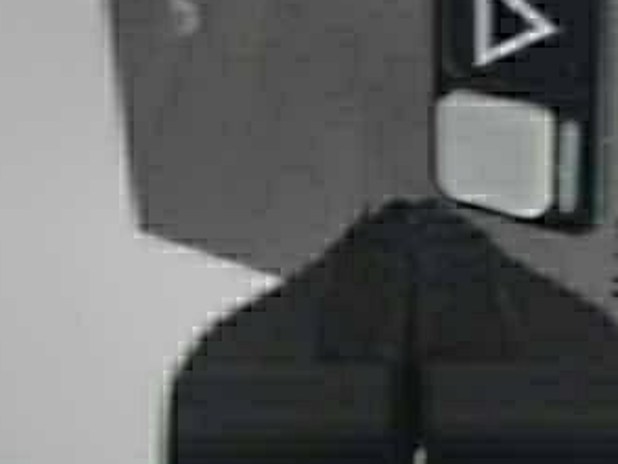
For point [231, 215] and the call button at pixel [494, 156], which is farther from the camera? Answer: Looks like point [231, 215].
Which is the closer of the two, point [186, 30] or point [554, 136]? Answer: Closer: point [554, 136]
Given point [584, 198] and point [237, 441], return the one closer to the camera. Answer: Point [237, 441] is closer to the camera.
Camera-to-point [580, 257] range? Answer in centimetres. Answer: Point [580, 257] sits about 23 centimeters away.
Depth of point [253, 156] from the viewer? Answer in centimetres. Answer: 28 centimeters from the camera.
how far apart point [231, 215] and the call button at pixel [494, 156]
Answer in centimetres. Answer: I get 8 centimeters.
